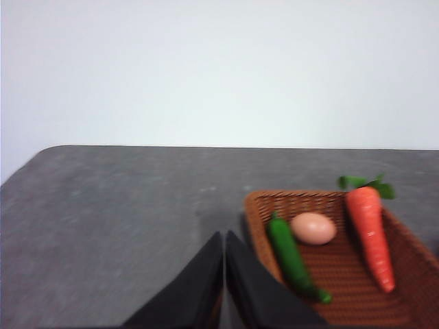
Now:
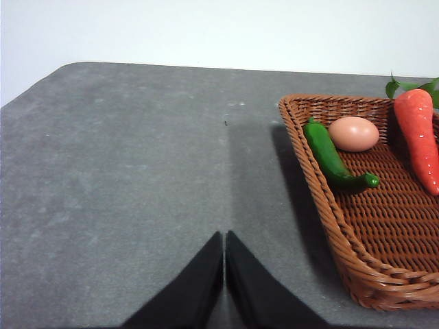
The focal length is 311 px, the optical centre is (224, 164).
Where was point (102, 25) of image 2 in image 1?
[80, 113]
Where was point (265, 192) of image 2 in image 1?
hidden
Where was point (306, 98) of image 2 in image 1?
[269, 194]
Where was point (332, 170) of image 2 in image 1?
[294, 273]
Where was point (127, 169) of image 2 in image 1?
[102, 277]
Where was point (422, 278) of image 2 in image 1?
out of view
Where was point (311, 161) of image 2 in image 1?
hidden
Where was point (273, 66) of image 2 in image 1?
[242, 143]
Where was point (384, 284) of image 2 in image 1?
out of view
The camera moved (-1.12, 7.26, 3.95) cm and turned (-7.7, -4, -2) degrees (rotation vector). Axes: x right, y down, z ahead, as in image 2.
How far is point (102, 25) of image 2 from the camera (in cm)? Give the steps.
Same point in image 1: (80, 113)
Lens distortion: small
Without the rotation = (80, 113) rotated by (7.7, 4, 2) degrees = (104, 66)
Shift in y = 66 - 25 = 41 px
Pixels from centre = 66 - 164 = -98 px
Depth = (focal length * move down - pixels from centre * move ahead) / shift = (311 * 7.26 - (-98) * 3.95) / 41 = (2257.86 - (-387.1)) / 41 = 2644.96 / 41 = 64.5 cm
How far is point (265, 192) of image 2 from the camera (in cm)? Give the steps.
Same point in image 1: hidden, so can't triangulate
Depth ~ 33.5 cm
